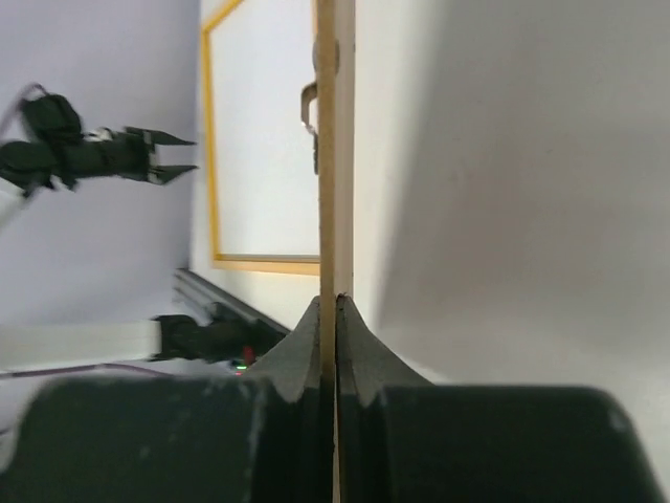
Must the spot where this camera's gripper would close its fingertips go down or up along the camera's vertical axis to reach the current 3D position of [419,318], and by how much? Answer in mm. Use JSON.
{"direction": "down", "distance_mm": 44}

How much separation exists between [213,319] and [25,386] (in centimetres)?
34.6

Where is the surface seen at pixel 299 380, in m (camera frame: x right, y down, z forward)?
(-0.007, 0.023, 0.075)

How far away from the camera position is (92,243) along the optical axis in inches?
31.17

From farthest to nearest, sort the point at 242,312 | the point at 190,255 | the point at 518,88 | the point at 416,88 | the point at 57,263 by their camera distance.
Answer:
the point at 190,255 > the point at 57,263 > the point at 242,312 > the point at 416,88 > the point at 518,88

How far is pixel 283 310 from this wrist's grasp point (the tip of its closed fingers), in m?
0.464

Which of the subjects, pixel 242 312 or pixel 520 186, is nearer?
pixel 520 186

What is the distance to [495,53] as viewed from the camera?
340 mm

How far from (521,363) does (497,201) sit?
0.136 m

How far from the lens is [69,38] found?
2.275 ft

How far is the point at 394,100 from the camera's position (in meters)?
0.424

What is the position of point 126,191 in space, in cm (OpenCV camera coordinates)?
(-41.9, -13.1, 81.0)

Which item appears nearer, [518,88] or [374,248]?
[518,88]

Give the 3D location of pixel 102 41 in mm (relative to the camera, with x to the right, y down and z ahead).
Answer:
(-420, -387, 725)

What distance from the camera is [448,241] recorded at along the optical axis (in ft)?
1.258

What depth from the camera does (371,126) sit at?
45.2 centimetres

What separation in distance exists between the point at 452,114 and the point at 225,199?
467 millimetres

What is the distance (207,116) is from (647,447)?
766mm

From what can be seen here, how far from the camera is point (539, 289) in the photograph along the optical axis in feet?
1.056

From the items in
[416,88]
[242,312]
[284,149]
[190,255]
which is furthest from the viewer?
[190,255]

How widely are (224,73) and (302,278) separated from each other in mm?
401

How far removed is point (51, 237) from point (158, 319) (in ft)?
1.073

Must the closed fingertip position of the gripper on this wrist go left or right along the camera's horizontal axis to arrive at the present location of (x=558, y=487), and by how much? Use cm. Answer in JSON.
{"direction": "right", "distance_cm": 1.7}

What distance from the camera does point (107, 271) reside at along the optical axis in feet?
2.694

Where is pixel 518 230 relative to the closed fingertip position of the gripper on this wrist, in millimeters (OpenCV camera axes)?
(150, -40, 183)

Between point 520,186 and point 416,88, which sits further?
point 416,88

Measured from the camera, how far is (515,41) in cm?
32.7
